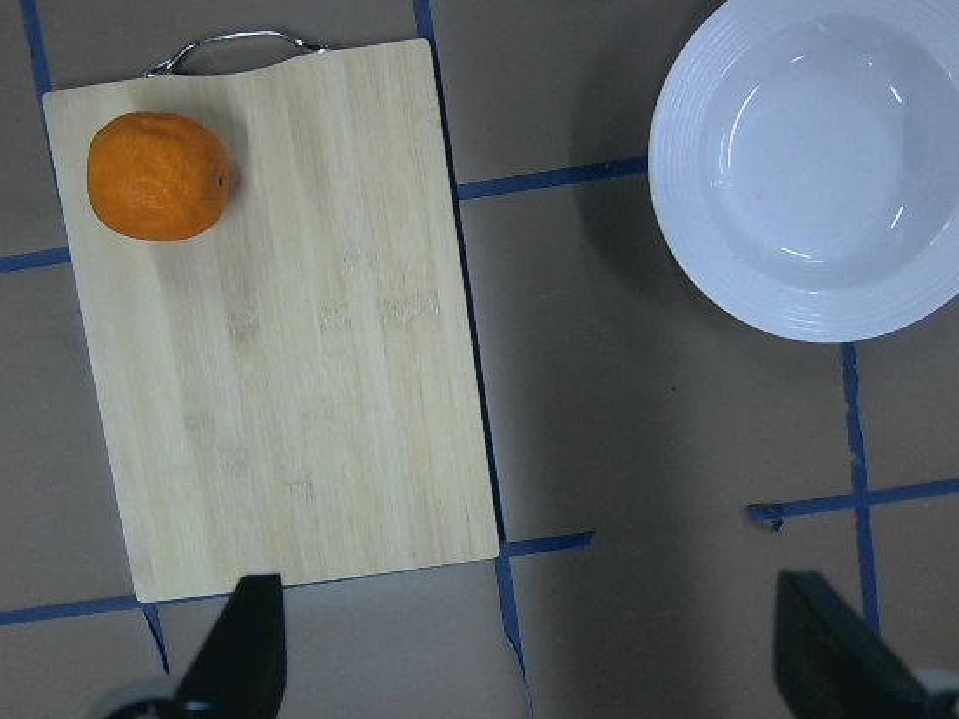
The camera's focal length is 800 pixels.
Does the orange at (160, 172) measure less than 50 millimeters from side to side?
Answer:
no
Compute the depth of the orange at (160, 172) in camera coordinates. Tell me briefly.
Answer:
That's 438 millimeters.
